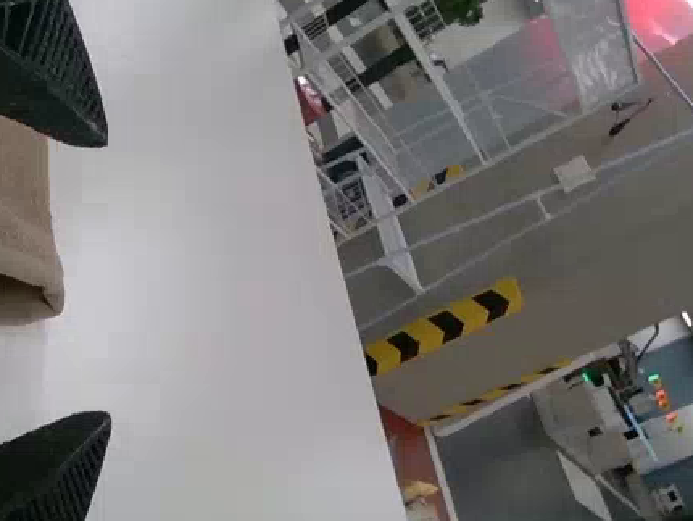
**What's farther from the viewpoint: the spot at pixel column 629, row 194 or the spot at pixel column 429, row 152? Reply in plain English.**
The spot at pixel column 429, row 152 is the farther one.

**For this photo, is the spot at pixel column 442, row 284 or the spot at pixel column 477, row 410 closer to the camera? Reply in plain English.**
The nearer one is the spot at pixel column 442, row 284.

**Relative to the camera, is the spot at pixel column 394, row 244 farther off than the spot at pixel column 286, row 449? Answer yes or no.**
yes

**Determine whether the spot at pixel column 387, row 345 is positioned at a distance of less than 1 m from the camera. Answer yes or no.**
no

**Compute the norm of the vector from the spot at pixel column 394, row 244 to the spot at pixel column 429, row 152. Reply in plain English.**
Around 0.60 m.

